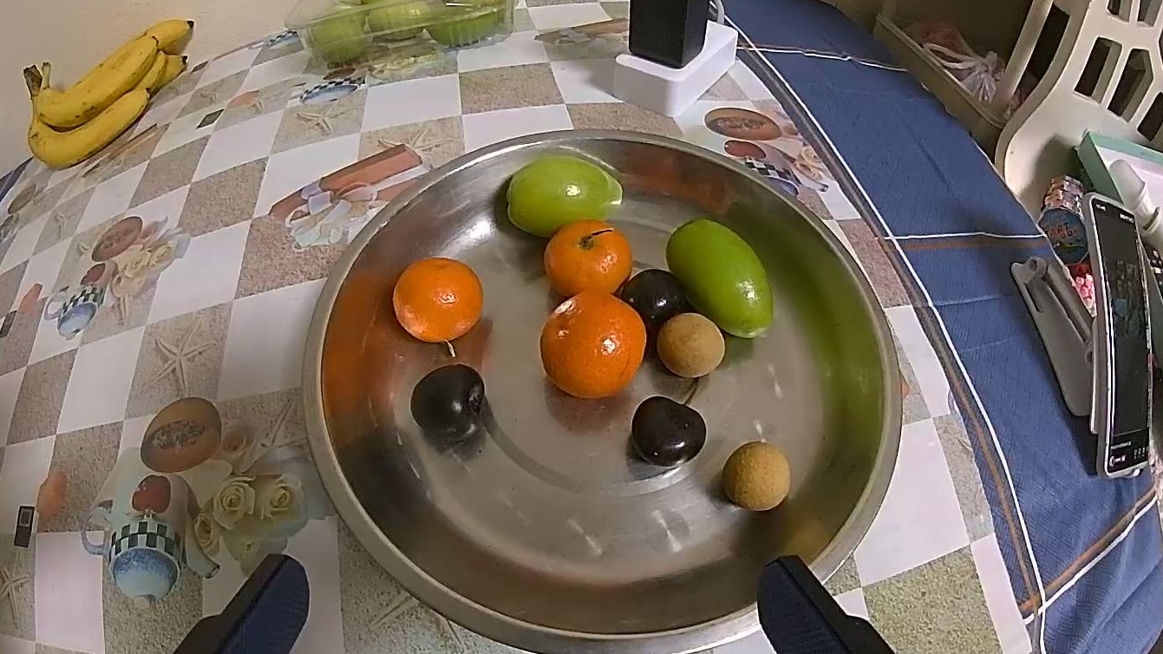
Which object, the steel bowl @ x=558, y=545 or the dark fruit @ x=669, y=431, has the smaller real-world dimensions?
The dark fruit
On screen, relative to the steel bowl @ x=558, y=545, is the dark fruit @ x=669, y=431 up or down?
Up
